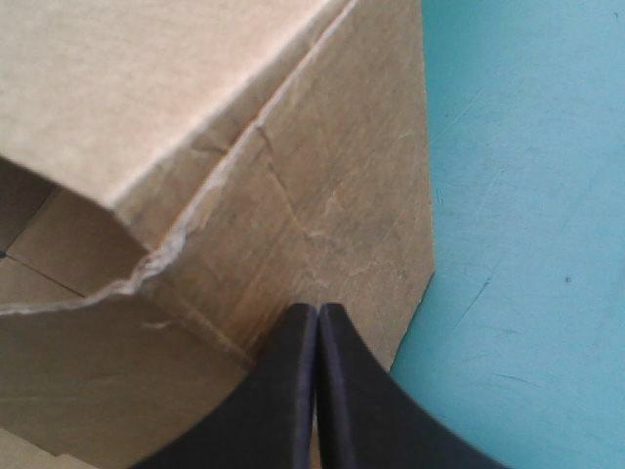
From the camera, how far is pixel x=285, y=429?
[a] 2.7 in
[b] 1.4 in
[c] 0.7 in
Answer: a
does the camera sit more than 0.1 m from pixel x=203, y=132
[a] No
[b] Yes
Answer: a
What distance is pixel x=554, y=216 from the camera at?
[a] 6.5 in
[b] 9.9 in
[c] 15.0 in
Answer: b
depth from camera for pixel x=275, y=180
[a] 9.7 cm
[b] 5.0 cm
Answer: a
